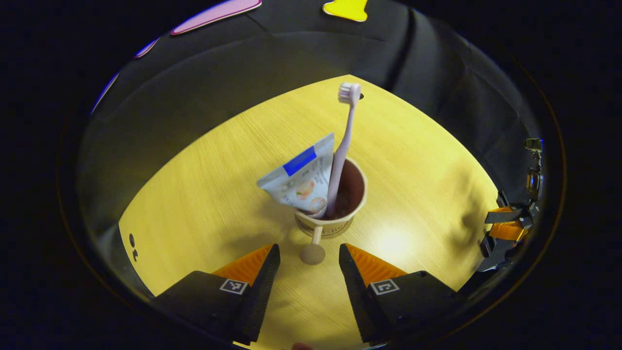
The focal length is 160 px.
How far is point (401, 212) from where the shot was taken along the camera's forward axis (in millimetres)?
229

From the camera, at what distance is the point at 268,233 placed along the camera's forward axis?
21.9 centimetres

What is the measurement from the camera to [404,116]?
1.118ft

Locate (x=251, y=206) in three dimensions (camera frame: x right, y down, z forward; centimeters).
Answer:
(-9.5, 5.2, 23.8)

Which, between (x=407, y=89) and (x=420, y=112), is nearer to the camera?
(x=420, y=112)

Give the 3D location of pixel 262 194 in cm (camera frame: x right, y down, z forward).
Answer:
(-7.9, 2.9, 24.9)

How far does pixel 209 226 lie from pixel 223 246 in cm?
4.7

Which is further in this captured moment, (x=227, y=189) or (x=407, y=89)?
(x=407, y=89)

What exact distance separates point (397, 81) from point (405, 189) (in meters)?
0.57

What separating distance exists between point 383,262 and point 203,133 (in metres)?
0.44

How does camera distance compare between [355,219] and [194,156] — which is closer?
[355,219]

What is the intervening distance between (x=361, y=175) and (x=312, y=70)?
390mm

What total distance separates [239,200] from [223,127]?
221mm

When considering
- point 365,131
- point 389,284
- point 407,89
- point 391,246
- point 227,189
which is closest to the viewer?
point 389,284

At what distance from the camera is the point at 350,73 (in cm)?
42.5

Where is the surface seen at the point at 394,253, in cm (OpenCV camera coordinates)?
(13.6, 13.7, 19.8)

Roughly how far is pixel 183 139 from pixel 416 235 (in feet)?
1.77

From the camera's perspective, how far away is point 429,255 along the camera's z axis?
0.606 ft

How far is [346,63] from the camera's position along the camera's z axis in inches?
14.35

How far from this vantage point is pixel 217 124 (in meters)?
0.32

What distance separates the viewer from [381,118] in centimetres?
33.3

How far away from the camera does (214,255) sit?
19.5 centimetres

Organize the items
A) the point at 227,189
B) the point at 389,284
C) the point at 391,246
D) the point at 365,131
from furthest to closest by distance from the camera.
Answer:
the point at 365,131 > the point at 227,189 > the point at 391,246 > the point at 389,284
